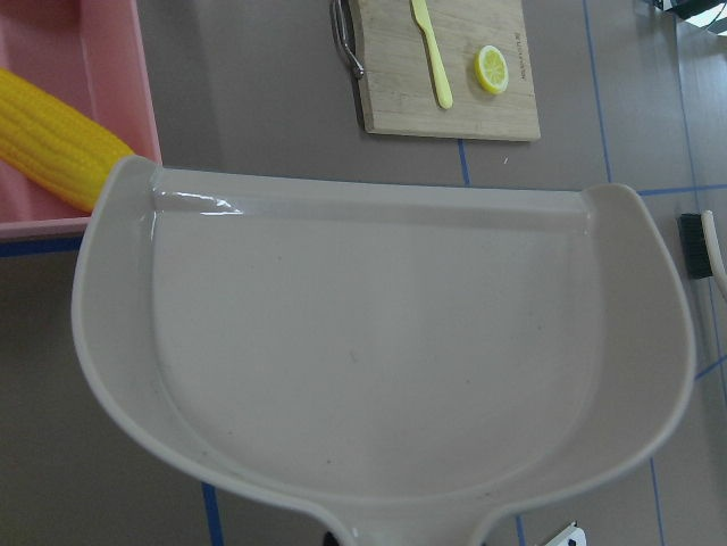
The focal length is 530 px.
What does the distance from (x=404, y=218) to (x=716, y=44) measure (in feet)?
5.032

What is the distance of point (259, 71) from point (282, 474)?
16.46 inches

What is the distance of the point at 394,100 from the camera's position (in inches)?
23.84

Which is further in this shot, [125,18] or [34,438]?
[34,438]

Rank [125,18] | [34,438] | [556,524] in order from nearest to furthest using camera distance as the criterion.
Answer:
[125,18]
[34,438]
[556,524]

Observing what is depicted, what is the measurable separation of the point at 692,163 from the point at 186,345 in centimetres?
129.7

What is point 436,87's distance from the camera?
0.645 meters

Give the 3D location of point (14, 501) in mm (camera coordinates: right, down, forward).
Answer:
(-242, 155, 362)

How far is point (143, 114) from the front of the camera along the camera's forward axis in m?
0.346

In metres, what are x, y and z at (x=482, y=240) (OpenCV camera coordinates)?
(0.062, -0.019, 0.275)

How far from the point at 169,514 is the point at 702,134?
137.1 cm

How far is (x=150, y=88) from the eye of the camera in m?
0.448

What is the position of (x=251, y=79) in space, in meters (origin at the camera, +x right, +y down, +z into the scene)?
(-0.108, -0.190, 0.509)

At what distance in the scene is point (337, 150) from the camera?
1.859 feet

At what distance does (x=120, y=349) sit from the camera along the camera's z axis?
211 mm

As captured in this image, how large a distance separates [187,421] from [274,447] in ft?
0.119

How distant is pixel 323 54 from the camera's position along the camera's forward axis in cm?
56.5

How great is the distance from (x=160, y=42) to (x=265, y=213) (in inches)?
11.30

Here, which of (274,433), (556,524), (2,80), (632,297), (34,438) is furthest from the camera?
(556,524)

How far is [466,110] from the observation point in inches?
26.87

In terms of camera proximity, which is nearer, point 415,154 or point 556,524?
point 415,154

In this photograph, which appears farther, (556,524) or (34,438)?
(556,524)

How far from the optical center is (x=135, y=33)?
0.340 m
